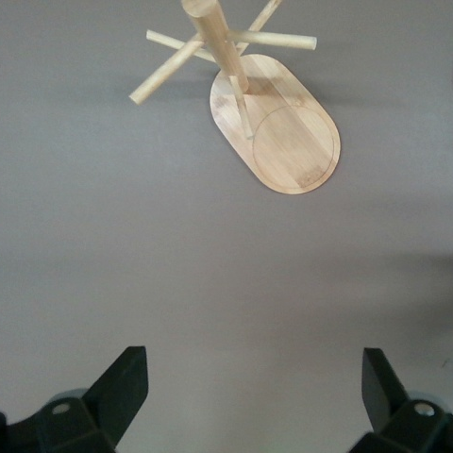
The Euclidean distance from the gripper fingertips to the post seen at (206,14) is 9.4 in.
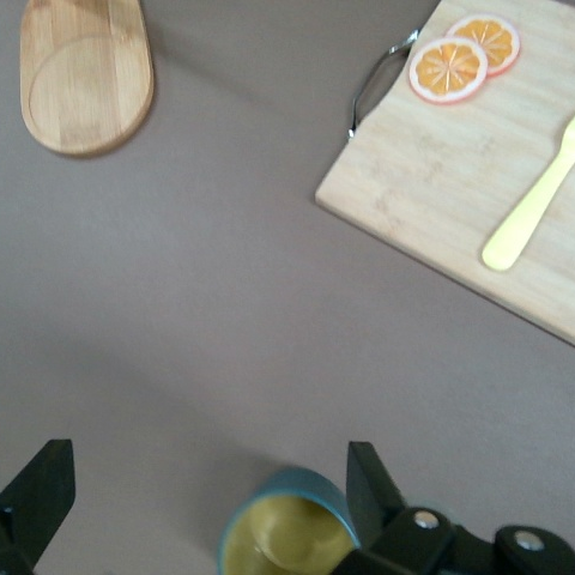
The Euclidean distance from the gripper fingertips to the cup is 6.0 in.
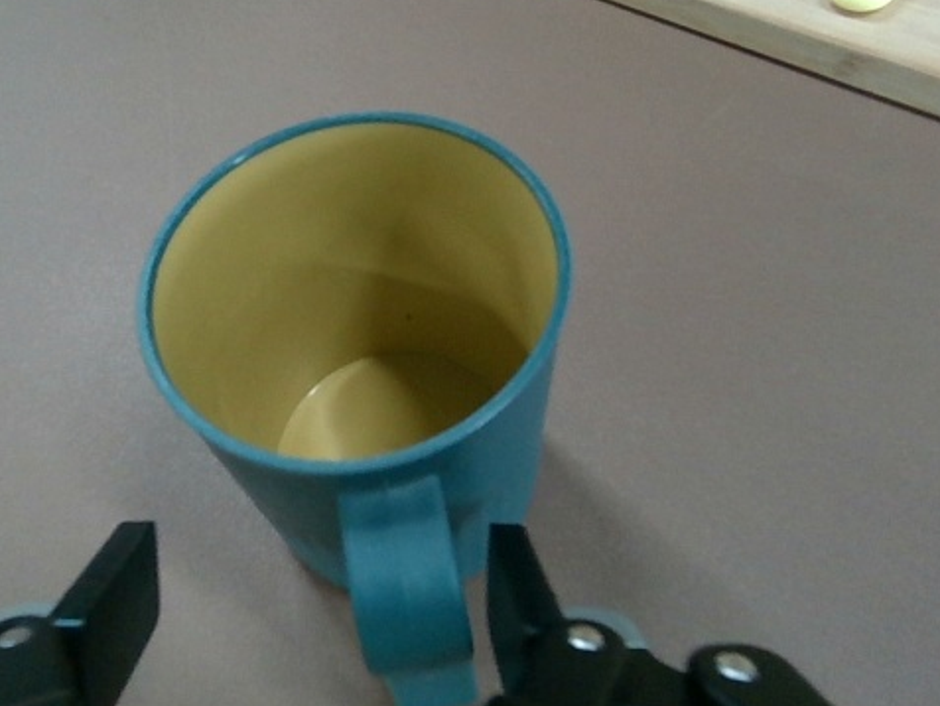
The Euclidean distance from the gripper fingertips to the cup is 3.1 in.
